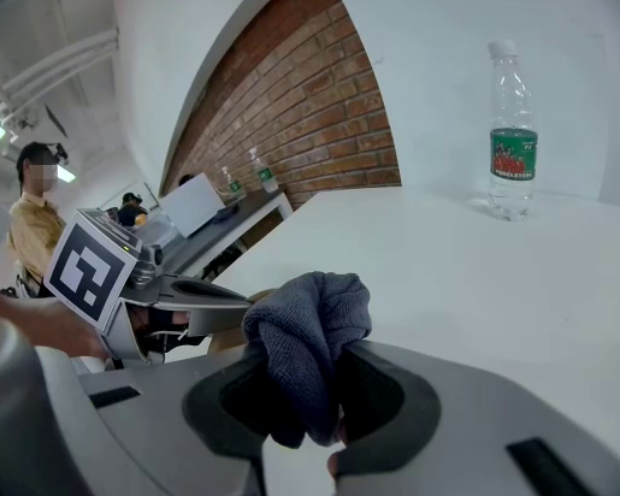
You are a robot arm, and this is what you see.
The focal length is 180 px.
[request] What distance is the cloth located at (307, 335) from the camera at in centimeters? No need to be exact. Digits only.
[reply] 8
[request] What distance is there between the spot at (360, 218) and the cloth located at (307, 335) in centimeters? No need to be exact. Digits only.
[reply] 28
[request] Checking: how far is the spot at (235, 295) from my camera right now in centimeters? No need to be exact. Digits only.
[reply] 19
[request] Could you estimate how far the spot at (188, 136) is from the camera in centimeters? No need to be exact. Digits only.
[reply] 112
